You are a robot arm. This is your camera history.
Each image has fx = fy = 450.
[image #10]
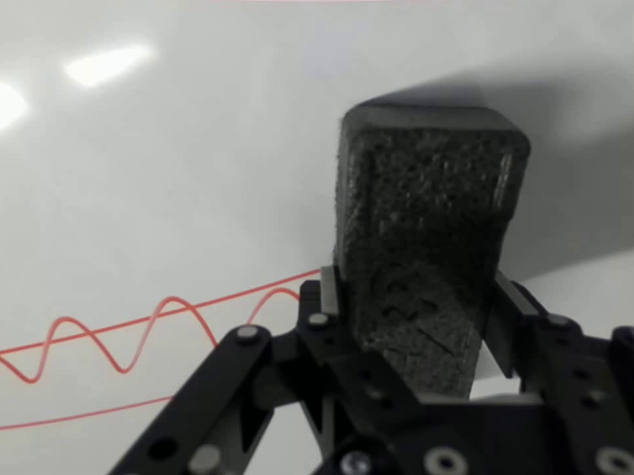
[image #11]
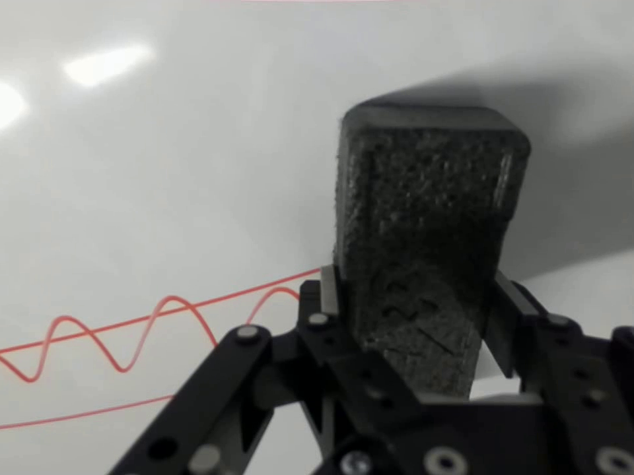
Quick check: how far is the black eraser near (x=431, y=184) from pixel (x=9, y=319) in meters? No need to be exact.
About 0.18 m
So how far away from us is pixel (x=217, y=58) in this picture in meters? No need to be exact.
About 0.14 m
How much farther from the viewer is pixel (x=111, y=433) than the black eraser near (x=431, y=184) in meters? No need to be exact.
About 0.10 m
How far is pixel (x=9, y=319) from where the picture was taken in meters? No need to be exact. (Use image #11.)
About 0.19 m
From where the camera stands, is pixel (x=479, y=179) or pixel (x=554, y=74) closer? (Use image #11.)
Pixel (x=479, y=179)
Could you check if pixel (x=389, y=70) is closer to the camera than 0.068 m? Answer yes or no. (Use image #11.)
No
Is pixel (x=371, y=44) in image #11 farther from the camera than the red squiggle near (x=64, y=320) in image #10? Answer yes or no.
No
